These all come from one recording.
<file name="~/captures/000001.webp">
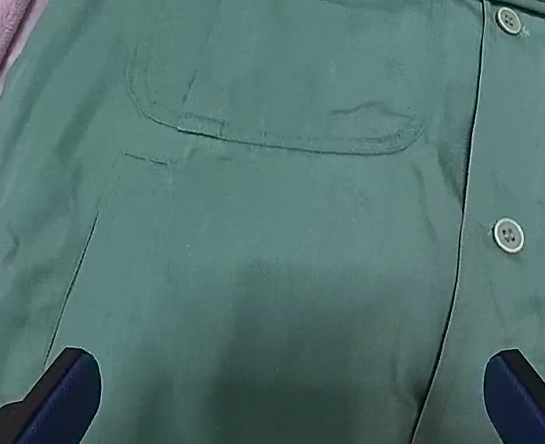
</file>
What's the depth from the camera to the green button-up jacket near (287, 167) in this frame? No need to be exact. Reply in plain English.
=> I'd estimate 21 cm.
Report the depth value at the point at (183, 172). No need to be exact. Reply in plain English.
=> The depth is 21 cm.
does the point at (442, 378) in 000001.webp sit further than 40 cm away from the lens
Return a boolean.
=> False
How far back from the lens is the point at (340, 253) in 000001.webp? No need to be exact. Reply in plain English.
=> Approximately 20 cm.
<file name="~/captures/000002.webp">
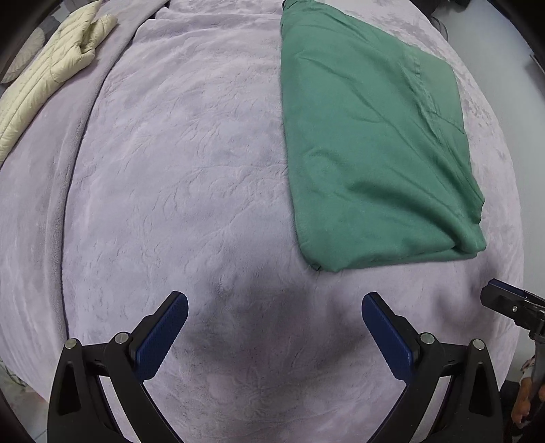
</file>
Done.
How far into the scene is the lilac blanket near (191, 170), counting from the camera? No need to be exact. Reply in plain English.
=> Somewhere near 19 cm.
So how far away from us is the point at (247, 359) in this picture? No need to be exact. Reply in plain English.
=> Estimated at 18 cm.
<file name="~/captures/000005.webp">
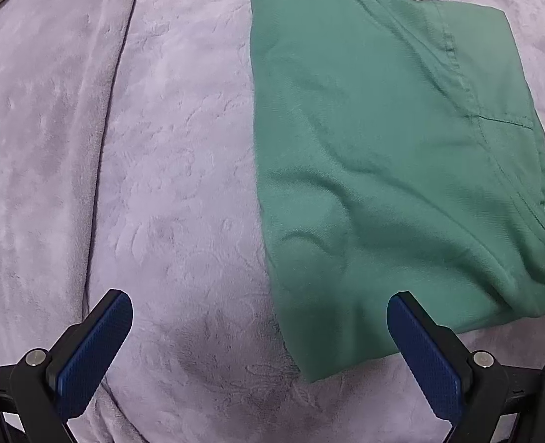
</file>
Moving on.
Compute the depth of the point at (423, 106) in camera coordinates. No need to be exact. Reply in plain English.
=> About 20 cm from the camera.
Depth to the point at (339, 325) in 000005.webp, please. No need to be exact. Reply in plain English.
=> Its depth is about 18 cm.
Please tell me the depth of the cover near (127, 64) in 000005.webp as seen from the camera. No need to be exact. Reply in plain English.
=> I'd say 25 cm.
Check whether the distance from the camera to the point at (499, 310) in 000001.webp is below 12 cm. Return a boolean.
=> False
